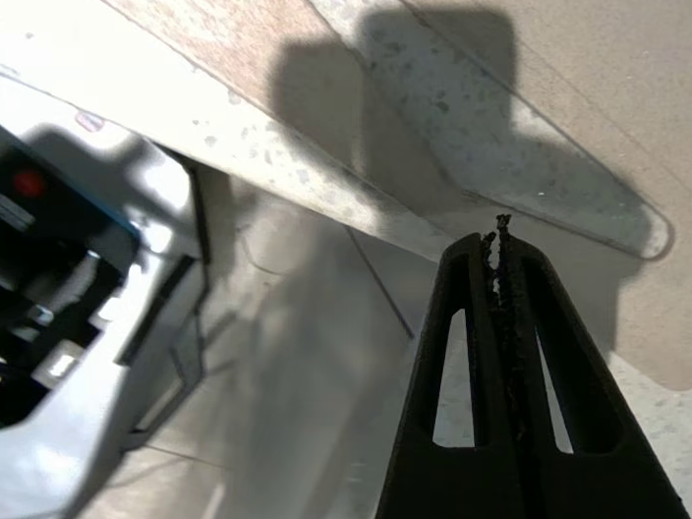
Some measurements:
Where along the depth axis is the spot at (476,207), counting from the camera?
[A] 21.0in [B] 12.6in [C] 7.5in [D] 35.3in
[C] 7.5in
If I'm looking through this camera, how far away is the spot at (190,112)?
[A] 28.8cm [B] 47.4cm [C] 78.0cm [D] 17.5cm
[D] 17.5cm
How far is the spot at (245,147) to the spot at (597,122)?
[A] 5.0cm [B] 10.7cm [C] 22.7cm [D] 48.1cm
[B] 10.7cm
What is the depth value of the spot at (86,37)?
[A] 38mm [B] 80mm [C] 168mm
[C] 168mm
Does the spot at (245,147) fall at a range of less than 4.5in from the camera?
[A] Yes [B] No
[B] No
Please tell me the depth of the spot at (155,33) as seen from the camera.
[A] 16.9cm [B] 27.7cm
[A] 16.9cm
